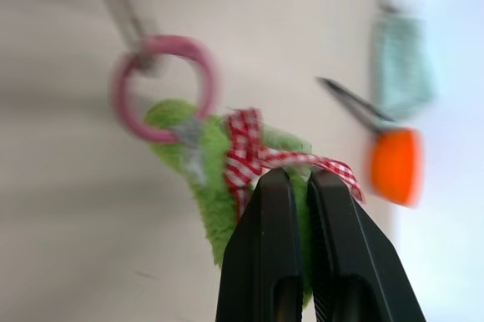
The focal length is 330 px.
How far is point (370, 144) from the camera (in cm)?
45.2
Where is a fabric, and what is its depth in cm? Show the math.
Location: (403, 89)
Edge pixels: (403, 16), (403, 119)
Span in the image = 119 - 16 = 103 px
Actual span: about 15.4 cm
Distance from the camera = focal length * actual span / span in the image = 330 * 15.4 / 103 = 49.3 cm
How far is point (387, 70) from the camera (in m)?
0.442
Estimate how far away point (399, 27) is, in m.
0.446
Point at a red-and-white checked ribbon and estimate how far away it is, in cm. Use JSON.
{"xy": [247, 157], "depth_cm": 9.6}
